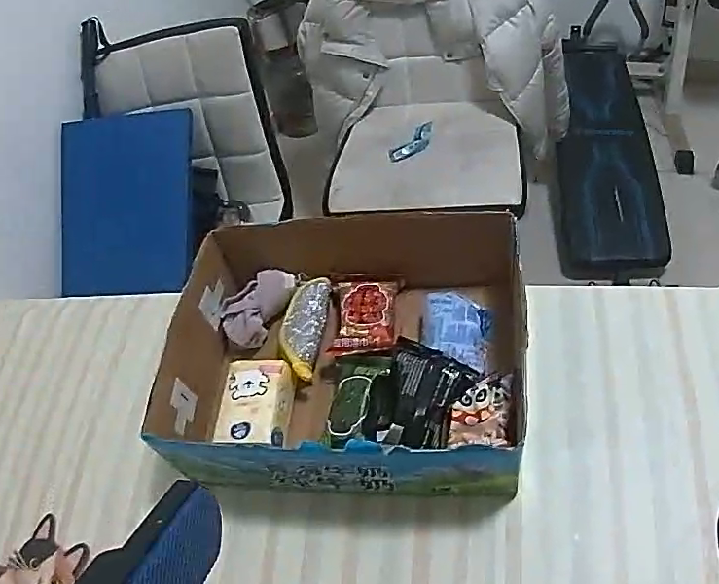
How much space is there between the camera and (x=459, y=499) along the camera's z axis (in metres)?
0.506

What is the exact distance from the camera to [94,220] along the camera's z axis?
1112 mm

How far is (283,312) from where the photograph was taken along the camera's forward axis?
66.7 centimetres

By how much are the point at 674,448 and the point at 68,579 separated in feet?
2.023

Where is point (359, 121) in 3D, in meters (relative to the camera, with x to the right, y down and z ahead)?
(-0.008, -0.400, 1.387)

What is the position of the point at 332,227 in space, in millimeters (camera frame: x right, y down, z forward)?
(-28, -65, 610)

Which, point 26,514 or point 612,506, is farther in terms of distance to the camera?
point 26,514

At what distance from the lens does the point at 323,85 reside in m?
1.390

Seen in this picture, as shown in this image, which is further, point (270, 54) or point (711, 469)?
point (270, 54)

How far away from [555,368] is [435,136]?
844 mm

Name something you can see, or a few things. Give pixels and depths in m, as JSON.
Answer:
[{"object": "open cardboard box", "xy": [181, 355], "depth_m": 0.575}, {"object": "crumpled pink cloth", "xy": [256, 304], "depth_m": 0.633}, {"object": "weight bench", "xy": [609, 170], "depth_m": 1.480}, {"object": "striped table mat", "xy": [629, 433], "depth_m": 0.507}, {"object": "red snack bag", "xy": [366, 313], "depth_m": 0.612}]

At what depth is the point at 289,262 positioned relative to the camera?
0.656m

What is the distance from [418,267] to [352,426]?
193mm

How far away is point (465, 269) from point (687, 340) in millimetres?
246

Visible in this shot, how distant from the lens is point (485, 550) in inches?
18.59

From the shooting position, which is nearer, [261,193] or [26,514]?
[26,514]

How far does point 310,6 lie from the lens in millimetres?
1276

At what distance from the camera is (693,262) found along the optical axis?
140.2 centimetres
